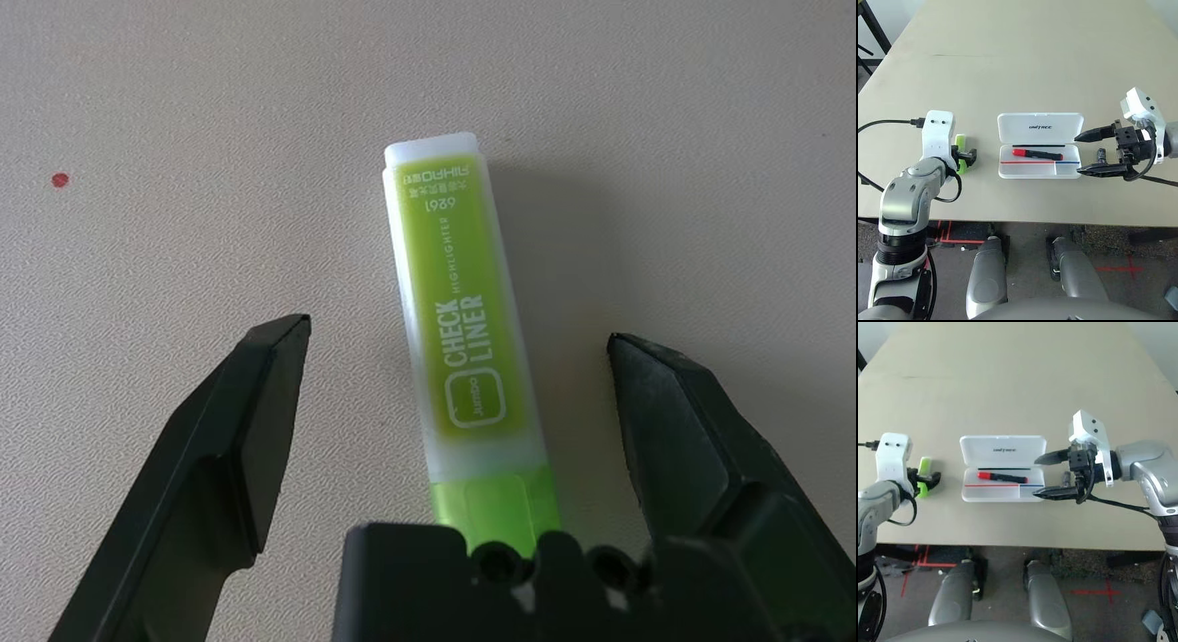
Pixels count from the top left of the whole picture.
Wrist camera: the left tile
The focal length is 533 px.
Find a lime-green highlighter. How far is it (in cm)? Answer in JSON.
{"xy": [462, 356], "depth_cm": 10.9}
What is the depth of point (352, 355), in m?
0.13
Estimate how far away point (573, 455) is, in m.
0.12
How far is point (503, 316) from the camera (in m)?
0.11
